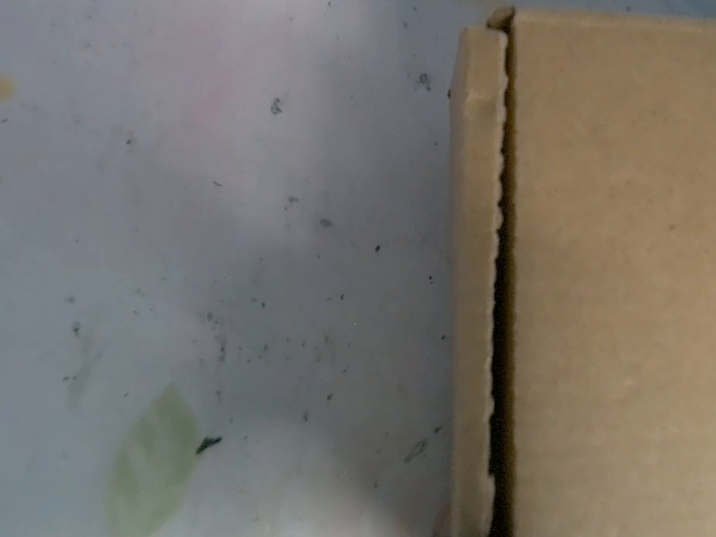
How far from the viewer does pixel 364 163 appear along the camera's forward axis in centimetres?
13.5

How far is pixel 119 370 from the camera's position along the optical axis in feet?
0.41

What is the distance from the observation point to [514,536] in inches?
3.33

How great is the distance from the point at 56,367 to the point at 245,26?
81 mm

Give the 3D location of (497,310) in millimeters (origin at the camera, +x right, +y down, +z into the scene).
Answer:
(24, 7, 86)

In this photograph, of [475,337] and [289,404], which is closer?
[475,337]

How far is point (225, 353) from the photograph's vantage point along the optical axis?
129mm

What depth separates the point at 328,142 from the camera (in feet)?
0.44

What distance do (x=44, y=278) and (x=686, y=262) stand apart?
128 millimetres

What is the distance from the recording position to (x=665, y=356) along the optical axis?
0.271 ft

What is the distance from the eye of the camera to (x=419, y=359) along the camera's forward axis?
136mm

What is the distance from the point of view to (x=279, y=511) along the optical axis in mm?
130

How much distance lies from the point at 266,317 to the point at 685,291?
0.09m

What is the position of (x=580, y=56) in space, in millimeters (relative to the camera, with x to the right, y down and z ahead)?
(38, -34, 83)

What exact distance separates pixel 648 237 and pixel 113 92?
0.379ft

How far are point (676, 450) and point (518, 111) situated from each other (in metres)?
0.06

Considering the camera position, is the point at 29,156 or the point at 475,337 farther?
the point at 29,156

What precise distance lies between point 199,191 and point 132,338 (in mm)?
33

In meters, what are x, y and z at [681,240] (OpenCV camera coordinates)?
(0.057, -0.004, 0.082)

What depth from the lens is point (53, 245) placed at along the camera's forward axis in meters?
0.12

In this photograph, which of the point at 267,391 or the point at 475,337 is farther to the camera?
the point at 267,391
